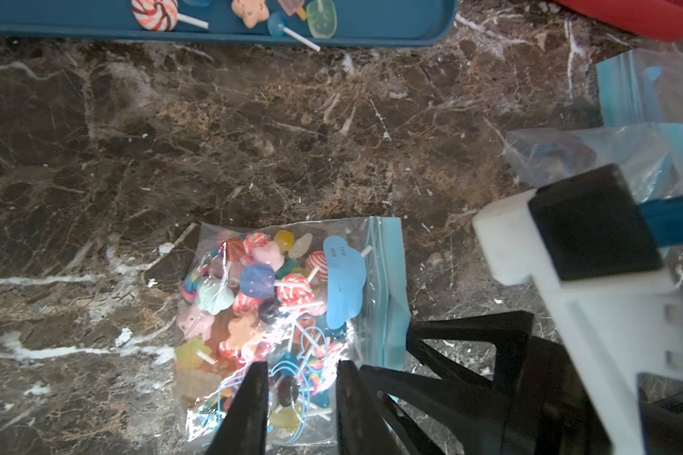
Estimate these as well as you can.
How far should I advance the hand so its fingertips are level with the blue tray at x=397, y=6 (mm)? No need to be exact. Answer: 203 mm
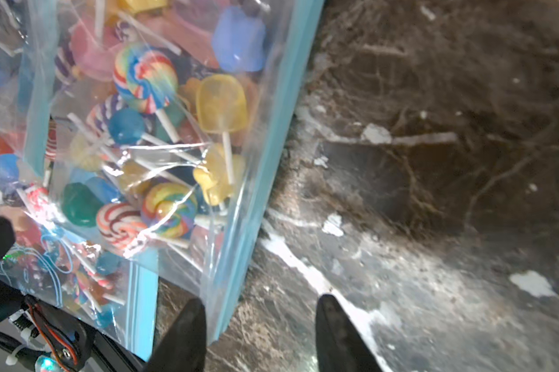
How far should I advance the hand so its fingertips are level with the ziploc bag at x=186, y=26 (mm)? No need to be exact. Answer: 53 mm
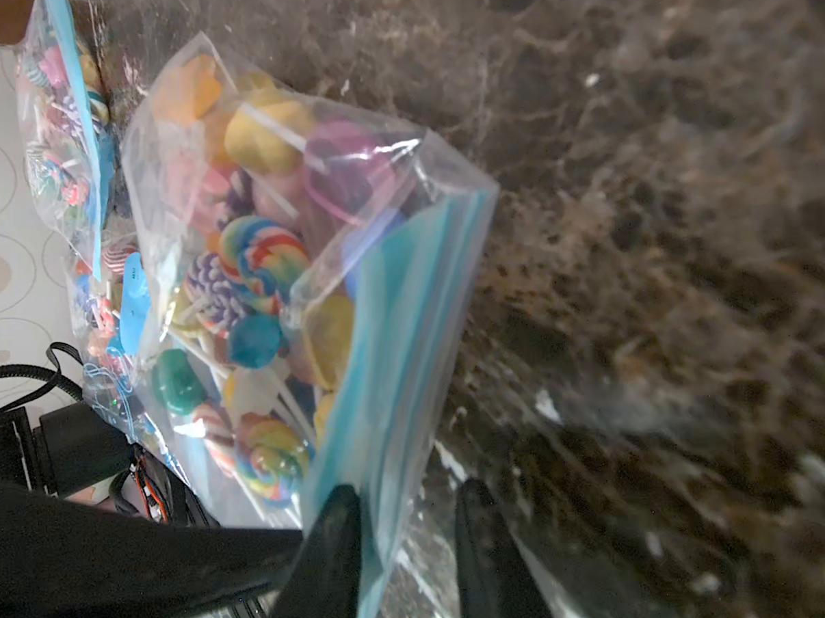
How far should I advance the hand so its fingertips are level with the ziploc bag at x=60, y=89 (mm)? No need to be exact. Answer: 218 mm
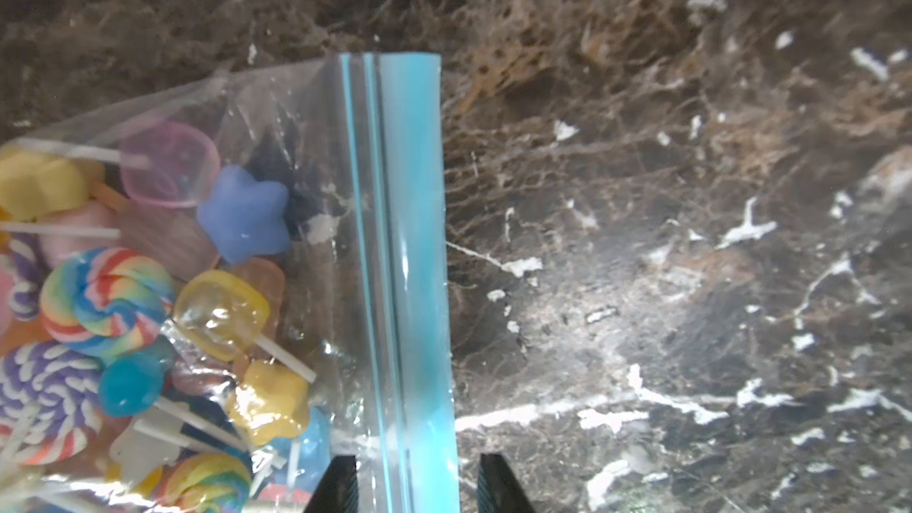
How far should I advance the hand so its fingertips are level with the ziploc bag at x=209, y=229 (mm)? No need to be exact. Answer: 32 mm
